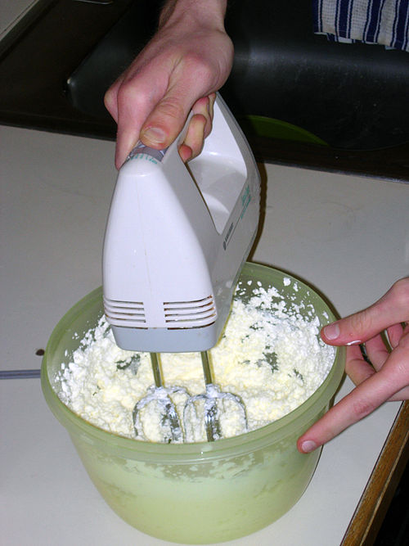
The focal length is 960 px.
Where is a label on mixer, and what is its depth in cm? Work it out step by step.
Position in the image: (146, 153)
Endpoints: (130, 152), (164, 155)
Apparent size = √((164 − 130)² + (155 − 152)²) = 34 px
Physical size ≈ 2.4 cm
Distance = focal length × physical size ÷ apparent size = 960 × 2.4 ÷ 34 = 67.8 cm
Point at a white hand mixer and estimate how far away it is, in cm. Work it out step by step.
Position in the image: (179, 252)
Endpoints: (142, 434), (218, 95)
Apparent size = √((218 − 142)² + (434 − 95)²) = 347 px
Physical size ≈ 25.6 cm
Distance = focal length × physical size ÷ apparent size = 960 × 25.6 ÷ 347 = 70.8 cm
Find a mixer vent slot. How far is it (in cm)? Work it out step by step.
Position in the image: (190, 313)
Endpoints: (164, 316), (215, 310)
Apparent size = √((215 − 164)² + (316 − 310)²) = 51 px
Physical size ≈ 3.8 cm
Distance = focal length × physical size ÷ apparent size = 960 × 3.8 ÷ 51 = 71.5 cm
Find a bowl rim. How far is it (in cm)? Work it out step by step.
Position in the image: (191, 448)
Endpoints: (48, 404), (325, 404)
Apparent size = 325 − 48 = 277 px
Physical size ≈ 21.1 cm
Distance = focal length × physical size ÷ apparent size = 960 × 21.1 ÷ 277 = 73.1 cm
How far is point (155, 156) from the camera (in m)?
0.689
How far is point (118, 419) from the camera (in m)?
0.856
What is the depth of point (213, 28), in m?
0.949
